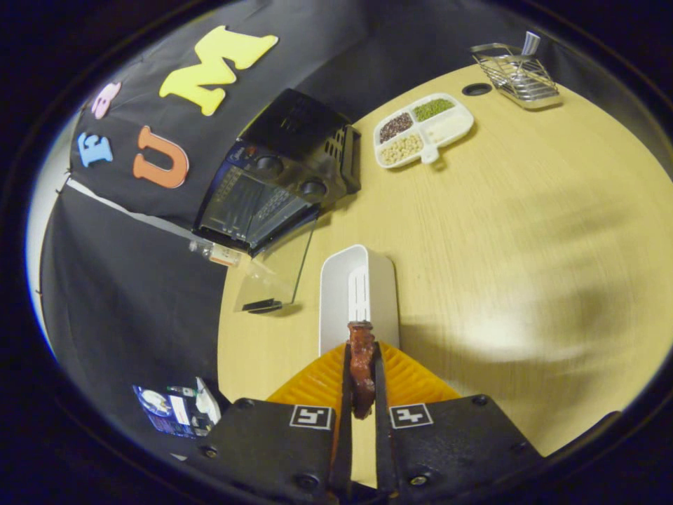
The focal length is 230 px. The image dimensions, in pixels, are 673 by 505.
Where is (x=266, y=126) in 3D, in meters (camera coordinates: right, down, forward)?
(-0.105, -0.200, 0.257)

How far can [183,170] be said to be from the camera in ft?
2.170

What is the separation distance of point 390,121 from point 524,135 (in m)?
0.249

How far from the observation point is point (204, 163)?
0.646m

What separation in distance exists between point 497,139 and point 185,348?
127.8 centimetres

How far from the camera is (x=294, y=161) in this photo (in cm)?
26.5

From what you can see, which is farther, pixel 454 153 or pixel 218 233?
pixel 218 233

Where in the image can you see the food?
(361,365)

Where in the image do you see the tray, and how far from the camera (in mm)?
(336, 294), 250 mm

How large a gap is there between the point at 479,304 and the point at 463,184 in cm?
14.6

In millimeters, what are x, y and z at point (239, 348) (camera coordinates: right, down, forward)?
(-278, 301, 530)

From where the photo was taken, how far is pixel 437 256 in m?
0.202

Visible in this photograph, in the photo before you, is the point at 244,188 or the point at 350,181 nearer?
the point at 350,181

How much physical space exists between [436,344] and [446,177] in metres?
0.205

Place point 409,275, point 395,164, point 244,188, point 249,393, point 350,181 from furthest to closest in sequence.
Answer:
point 244,188
point 249,393
point 350,181
point 395,164
point 409,275

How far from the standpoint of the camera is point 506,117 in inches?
6.72

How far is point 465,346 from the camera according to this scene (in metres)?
0.143

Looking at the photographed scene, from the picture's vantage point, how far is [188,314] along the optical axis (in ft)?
2.716

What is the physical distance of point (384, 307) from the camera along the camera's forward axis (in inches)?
7.65
